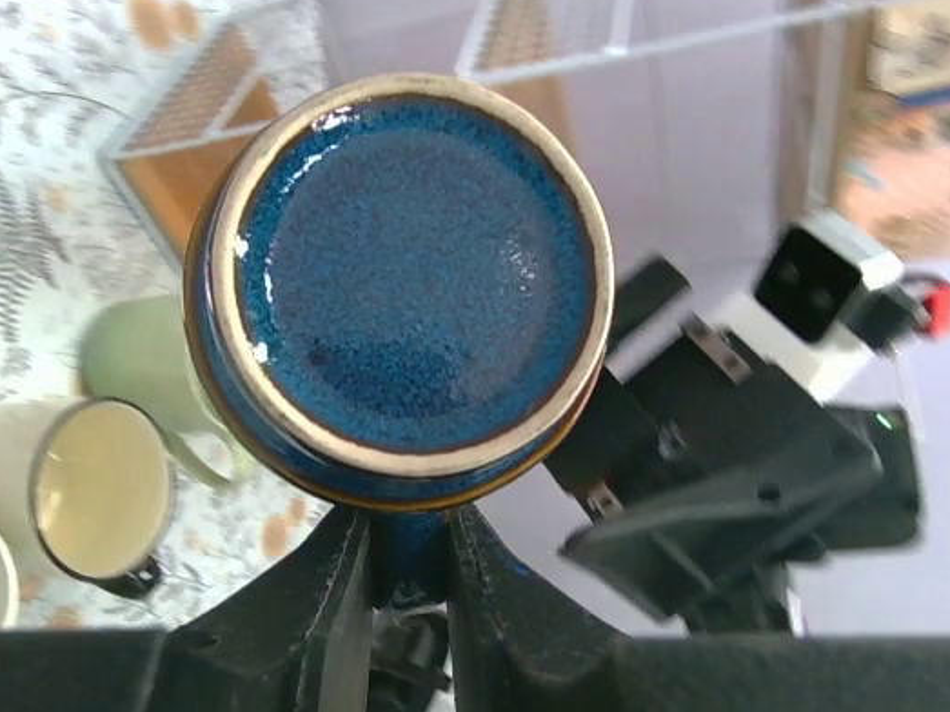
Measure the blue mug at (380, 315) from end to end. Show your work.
Actual size ≈ 5.8 cm
Edge pixels: (247, 449), (557, 140)
Apparent size = √((557 - 247)² + (449 - 140)²) = 438 px
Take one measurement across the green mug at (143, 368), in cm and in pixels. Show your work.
Actual size ≈ 11.7 cm
Edge pixels: (115, 306), (190, 473)
Apparent size = √((190 - 115)² + (473 - 306)²) = 183 px
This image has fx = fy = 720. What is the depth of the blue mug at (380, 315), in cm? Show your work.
Depth = focal length · actual size / apparent size = 720 · 5.8 / 438 = 9.5 cm
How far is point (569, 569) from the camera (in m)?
0.841
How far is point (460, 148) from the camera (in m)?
0.092
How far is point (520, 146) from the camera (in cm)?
9.3
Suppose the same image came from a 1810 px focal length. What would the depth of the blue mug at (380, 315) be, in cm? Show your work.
Depth = focal length · actual size / apparent size = 1810 · 5.8 / 438 = 24.0 cm
